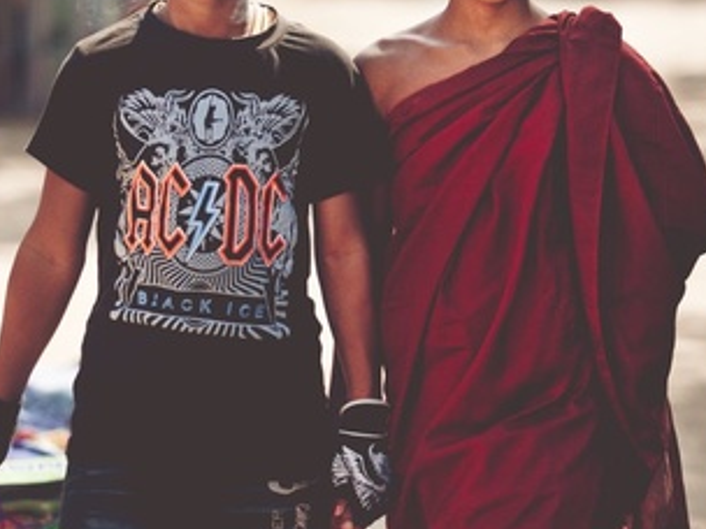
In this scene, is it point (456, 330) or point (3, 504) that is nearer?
point (456, 330)

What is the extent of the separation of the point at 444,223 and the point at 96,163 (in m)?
0.56

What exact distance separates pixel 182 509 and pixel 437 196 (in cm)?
65

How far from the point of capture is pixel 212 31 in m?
3.48

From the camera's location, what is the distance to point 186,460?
3.36 metres

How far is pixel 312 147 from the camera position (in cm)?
349

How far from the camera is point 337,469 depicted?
11.4 feet

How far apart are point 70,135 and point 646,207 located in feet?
2.99

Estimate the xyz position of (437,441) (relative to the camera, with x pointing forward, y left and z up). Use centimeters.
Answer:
(353, -13, -28)

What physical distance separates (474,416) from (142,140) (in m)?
0.68

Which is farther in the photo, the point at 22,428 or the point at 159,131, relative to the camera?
the point at 22,428

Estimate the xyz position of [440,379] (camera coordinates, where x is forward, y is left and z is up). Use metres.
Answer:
(3.53, -0.14, -0.18)

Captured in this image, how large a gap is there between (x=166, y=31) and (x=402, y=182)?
46cm

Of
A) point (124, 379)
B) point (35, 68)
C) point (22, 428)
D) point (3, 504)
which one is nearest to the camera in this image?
point (124, 379)

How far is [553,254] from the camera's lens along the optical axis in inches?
138

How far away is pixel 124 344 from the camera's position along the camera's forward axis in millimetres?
3401

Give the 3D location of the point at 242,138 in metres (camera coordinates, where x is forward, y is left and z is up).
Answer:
(3.43, 0.17, 0.20)

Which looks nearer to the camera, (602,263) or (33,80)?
(602,263)

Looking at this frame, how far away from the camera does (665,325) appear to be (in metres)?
3.54

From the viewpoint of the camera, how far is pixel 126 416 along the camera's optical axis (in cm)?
337

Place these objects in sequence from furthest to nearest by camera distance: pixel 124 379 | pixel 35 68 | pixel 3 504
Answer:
pixel 35 68, pixel 3 504, pixel 124 379

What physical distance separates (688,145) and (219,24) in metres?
0.78

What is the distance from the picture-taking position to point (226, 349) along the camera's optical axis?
3401mm
